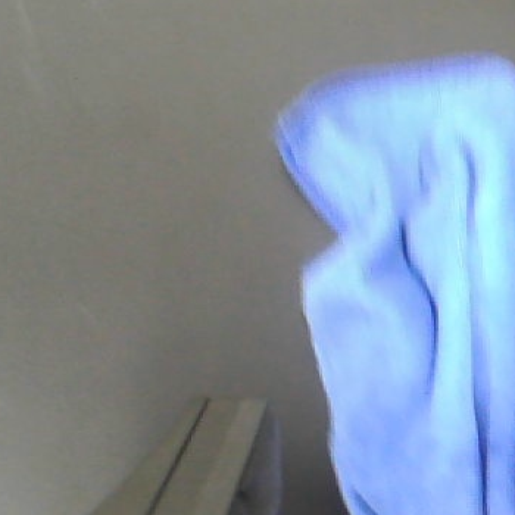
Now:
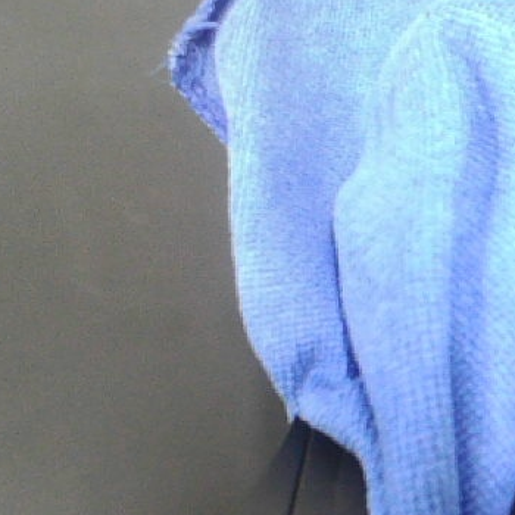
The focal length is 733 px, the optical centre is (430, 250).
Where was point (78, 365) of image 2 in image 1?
[24, 170]
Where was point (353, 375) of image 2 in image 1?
moved
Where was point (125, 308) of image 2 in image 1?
[81, 106]
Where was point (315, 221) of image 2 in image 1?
moved
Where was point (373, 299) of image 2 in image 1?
moved
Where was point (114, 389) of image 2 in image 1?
[66, 198]
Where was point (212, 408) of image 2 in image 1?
[186, 222]
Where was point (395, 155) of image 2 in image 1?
moved
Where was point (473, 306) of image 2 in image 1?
moved
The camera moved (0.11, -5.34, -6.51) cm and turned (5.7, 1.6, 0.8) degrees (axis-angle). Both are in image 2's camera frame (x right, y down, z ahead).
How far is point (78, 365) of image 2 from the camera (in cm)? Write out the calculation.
Match in image 1: (24, 170)
Lens distortion: small
Without the rotation = (24, 170) rotated by (-5.7, -1.6, -0.8) degrees = (-1, 248)
Parallax in y = 248 - 365 = -117 px
Pixels from centre = 248 - 250 = -2 px
Depth = (focal length · move down - pixels from centre · move ahead) / parallax = (733 · (-5.34) - (-2) · (-6.51)) / (-117) = (-3914.22 - 13.02) / (-117) = -3927.24 / (-117) = 33.6 cm
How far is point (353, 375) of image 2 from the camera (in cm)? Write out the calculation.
Match in image 1: it moved, so can't triangulate
Estimated depth ≈ 10.0 cm
